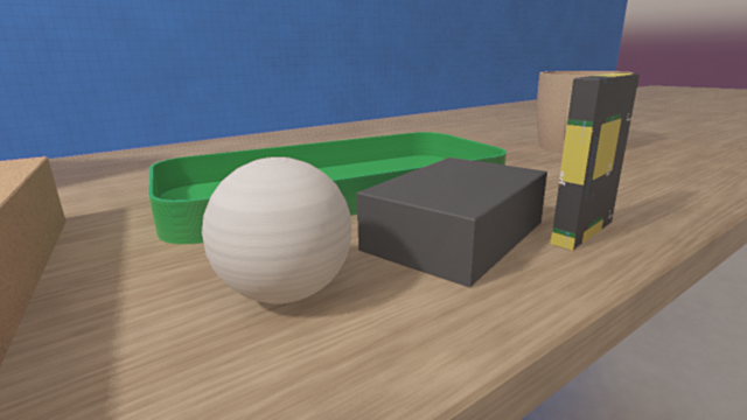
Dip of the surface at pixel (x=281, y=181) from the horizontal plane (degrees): 33
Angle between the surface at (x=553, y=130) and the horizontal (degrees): 81
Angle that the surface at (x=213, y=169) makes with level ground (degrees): 90
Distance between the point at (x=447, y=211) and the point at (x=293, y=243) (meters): 0.079
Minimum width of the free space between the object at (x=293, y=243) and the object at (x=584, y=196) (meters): 0.124
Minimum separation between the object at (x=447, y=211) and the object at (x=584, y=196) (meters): 0.015
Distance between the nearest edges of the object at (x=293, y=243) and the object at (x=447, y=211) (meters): 0.024
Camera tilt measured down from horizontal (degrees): 20
